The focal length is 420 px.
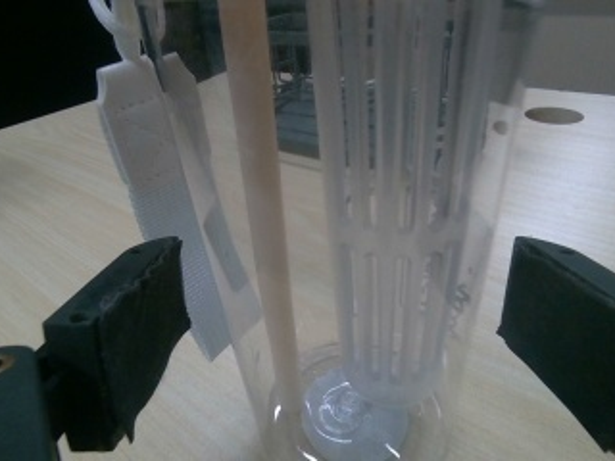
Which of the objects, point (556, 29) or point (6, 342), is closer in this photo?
point (6, 342)

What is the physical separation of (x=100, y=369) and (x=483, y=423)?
14.3 centimetres

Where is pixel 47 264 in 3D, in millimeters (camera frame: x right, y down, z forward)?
(-163, 21, 259)

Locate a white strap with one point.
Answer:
(177, 193)

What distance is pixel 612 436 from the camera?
6.8cm

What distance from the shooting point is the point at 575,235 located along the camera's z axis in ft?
0.801

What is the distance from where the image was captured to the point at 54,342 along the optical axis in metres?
0.063

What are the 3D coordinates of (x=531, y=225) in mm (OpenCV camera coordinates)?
(136, -3, 254)

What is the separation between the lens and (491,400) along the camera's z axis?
0.163 metres

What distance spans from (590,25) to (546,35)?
0.128 meters

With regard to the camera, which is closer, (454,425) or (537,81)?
(454,425)

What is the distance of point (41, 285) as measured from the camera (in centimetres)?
24.2

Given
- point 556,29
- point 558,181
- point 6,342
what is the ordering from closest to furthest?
1. point 6,342
2. point 558,181
3. point 556,29

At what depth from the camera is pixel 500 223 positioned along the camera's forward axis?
0.851 ft

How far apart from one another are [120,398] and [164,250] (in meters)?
0.029

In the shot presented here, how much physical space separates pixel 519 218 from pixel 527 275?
0.199 metres

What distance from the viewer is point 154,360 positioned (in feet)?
0.264

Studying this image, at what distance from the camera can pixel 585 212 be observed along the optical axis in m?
0.263
